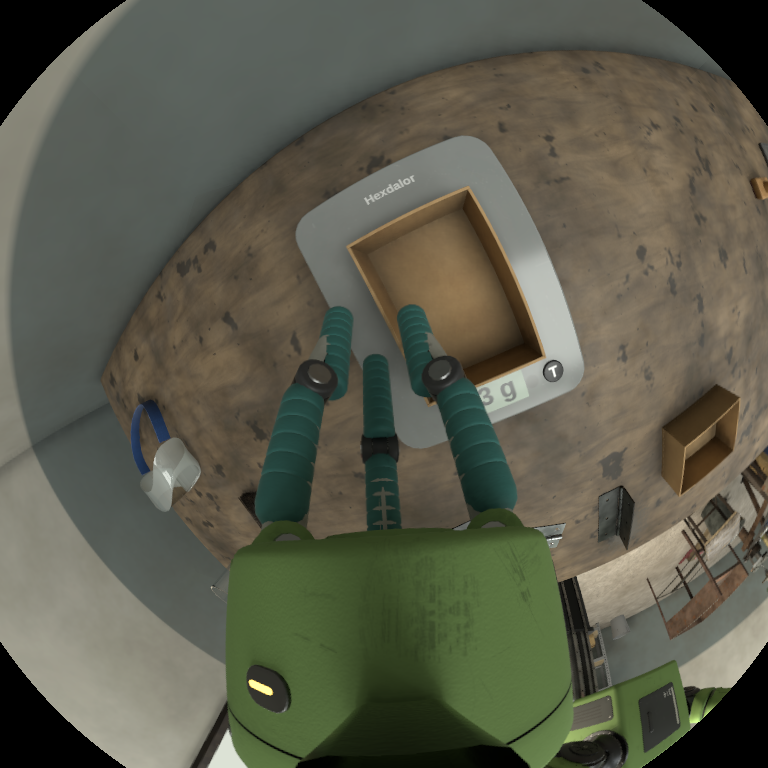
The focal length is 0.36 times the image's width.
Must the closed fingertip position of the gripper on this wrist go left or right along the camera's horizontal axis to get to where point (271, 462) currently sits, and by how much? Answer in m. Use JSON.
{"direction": "left", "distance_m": 0.024}

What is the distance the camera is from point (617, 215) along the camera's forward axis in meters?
0.147

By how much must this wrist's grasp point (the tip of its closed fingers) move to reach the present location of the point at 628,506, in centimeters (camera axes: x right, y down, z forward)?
(28.2, 15.6, 7.9)

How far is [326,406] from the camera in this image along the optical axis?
0.260 m

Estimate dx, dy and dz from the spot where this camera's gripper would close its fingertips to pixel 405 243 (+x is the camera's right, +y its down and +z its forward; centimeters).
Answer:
(1.9, -8.2, 4.9)

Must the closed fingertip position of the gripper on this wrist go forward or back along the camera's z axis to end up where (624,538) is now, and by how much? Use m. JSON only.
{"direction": "forward", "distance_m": 0.095}

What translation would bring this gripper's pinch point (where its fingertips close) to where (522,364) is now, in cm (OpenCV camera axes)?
(8.6, 0.5, 2.3)

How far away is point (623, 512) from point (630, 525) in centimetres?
2.2

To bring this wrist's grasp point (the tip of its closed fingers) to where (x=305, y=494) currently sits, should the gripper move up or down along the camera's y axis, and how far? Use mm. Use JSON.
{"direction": "down", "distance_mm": 44}

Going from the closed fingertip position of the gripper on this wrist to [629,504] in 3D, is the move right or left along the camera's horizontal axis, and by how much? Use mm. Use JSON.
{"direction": "right", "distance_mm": 282}

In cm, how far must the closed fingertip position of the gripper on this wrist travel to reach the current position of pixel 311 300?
12.8

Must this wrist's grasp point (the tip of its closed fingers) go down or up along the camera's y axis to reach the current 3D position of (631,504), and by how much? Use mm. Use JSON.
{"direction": "down", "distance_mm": 150}

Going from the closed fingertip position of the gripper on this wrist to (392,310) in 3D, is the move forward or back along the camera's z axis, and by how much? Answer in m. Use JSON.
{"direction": "forward", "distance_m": 0.052}

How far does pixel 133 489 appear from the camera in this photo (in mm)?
510

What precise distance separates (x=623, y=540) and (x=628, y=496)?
0.091 meters

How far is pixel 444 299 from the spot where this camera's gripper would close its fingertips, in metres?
0.085

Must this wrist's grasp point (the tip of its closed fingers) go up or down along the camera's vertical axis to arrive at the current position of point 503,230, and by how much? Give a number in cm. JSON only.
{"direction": "up", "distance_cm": 9.2}

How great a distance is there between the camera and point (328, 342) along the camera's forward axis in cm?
10.4

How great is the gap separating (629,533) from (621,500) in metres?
0.047

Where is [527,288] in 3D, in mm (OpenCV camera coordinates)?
(103, -69, 175)
